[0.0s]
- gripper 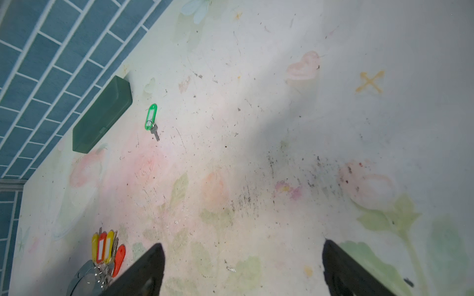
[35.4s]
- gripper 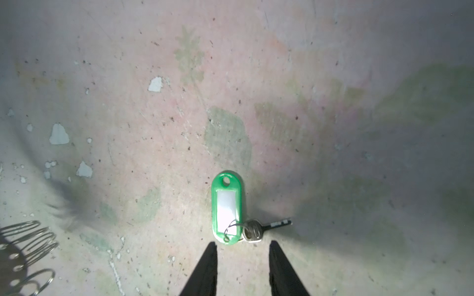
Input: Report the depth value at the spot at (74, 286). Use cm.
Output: about 15.9 cm
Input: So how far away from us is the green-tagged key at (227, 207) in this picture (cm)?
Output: about 12.0 cm
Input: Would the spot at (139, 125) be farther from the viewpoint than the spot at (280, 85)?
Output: yes
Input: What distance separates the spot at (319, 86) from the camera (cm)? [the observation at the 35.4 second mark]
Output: about 10.1 cm
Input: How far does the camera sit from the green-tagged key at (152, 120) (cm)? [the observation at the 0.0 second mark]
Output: about 30.9 cm
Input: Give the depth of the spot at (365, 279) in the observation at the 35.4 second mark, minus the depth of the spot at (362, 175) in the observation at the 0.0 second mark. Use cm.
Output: -3.6 cm
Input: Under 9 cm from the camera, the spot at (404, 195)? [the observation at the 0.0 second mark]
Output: no
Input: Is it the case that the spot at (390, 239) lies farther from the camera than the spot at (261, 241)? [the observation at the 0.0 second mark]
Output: no
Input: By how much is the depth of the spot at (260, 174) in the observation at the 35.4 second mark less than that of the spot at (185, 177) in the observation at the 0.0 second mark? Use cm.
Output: 13.0 cm
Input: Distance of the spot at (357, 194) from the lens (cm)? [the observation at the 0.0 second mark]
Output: about 14.5 cm
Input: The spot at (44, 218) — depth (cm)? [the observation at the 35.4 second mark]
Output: about 15.4 cm
